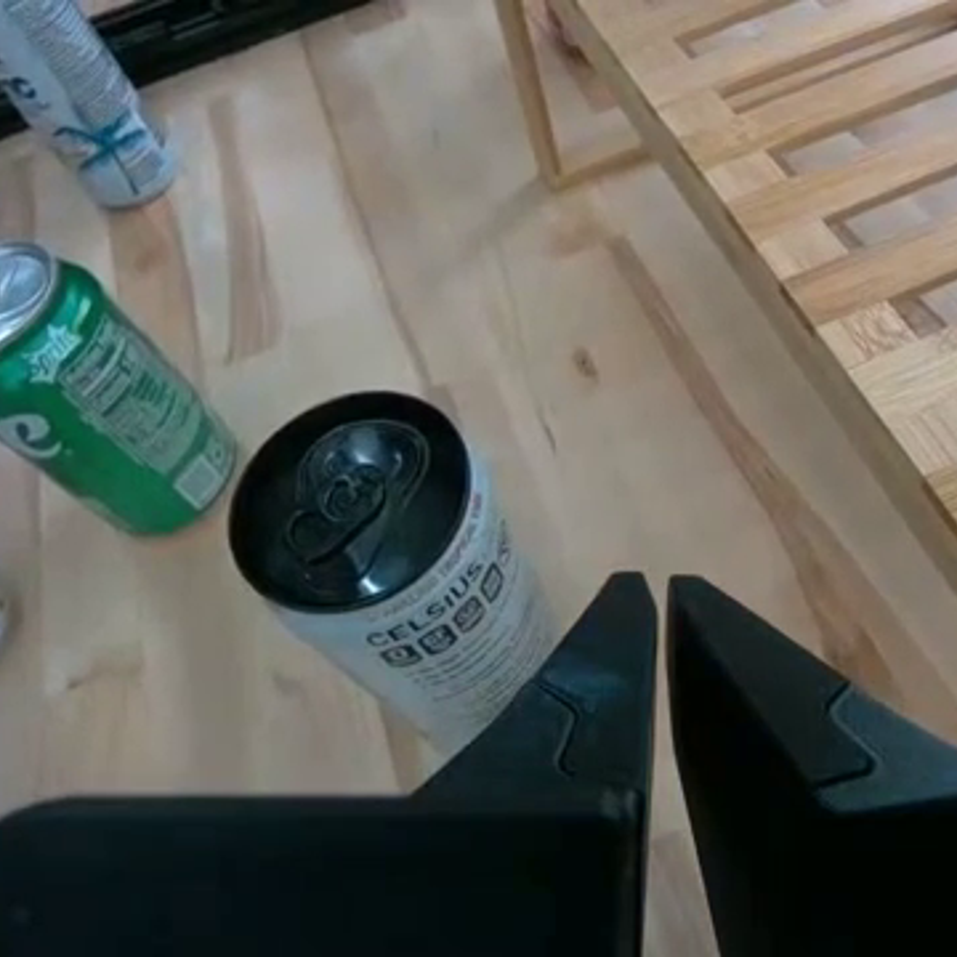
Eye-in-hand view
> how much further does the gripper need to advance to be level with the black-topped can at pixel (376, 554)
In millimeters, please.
66 millimeters
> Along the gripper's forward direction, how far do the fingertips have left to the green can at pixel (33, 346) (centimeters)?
18.8 centimeters
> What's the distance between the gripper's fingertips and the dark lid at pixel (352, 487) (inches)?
4.1 inches
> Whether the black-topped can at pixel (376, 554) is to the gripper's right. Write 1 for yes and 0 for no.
0
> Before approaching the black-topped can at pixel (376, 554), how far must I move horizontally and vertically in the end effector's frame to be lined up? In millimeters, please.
56 millimeters to the left, then 24 millimeters down
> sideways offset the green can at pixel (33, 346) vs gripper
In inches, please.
7.9 inches to the left
